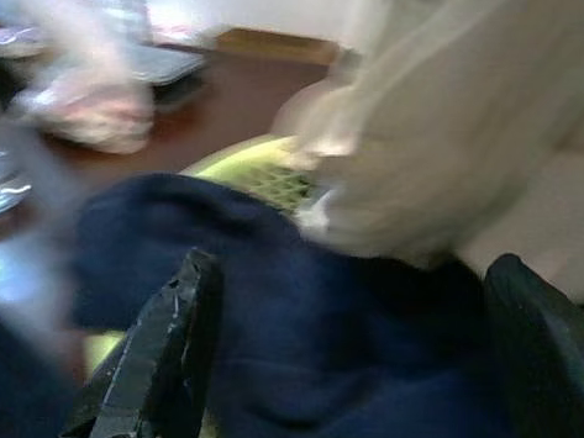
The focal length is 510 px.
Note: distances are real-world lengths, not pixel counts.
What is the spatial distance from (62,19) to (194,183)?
14.25 inches

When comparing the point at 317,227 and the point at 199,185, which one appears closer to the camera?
the point at 317,227

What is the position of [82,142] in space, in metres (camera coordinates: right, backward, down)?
(-0.236, -0.571, -0.086)

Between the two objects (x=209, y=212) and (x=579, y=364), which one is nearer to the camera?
(x=579, y=364)

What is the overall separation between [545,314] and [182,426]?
0.199ft

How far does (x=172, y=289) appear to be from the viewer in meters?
0.09

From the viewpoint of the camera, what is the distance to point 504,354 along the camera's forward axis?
0.09m

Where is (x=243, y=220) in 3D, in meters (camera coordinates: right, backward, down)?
(-0.026, -0.281, 0.001)

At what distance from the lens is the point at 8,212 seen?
0.47 metres

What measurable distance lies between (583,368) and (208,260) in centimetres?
6.4

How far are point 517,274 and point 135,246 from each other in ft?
0.65

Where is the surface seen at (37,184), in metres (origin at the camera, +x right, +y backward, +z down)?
(-0.254, -0.506, -0.034)

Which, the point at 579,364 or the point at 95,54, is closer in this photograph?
the point at 579,364

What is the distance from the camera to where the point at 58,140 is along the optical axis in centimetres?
58.2

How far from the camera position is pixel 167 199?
0.27 metres

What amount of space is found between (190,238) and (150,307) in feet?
0.62

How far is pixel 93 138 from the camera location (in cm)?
54.0

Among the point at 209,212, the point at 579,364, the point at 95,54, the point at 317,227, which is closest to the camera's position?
the point at 579,364

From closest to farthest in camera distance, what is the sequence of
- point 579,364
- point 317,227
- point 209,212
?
point 579,364 → point 317,227 → point 209,212

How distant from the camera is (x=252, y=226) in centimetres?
28.1

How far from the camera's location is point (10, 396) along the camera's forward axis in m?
0.23

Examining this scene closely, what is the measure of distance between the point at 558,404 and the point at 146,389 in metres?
0.06

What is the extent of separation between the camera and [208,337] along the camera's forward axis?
0.09 metres
